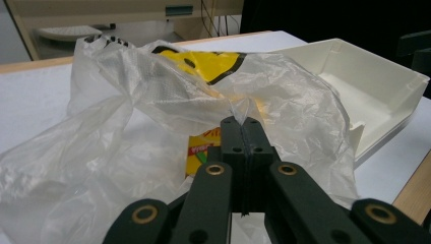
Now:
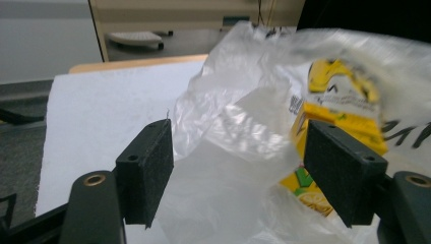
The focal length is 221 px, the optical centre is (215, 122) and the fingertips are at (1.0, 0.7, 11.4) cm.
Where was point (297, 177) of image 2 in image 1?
[200, 159]
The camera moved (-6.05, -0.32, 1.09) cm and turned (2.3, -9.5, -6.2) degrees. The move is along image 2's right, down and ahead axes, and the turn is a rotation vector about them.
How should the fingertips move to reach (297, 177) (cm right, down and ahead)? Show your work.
Same point in image 1: (200, 159)
Lens distortion: small
Corrected for the turn = (200, 159) rotated by (-2.3, 9.5, 6.2) degrees = (232, 168)
Parallax in x = 232 - 297 = -65 px
Pixels from centre = 232 - 215 = 17 px
Depth = (focal length · move right - pixels from centre · move ahead) / parallax = (221 · (-6.05) - 17 · 1.09) / (-65) = (-1337.05 - 18.53) / (-65) = -1355.58 / (-65) = 20.9 cm
Right of the camera = (x - centre x) · depth / focal length = (297 - 215) · 20.9 / 221 = 7.8 cm
Down from the camera = (y - centre y) · depth / focal length = (177 - 122) · 20.9 / 221 = 5.2 cm
Offset = (right, down, depth) - fingertips = (7.8, 5.2, 20.9) - (1.0, 0.7, 11.4) = (6.8, 4.5, 9.5) cm
If I closed now, would that point be between the fingertips? no
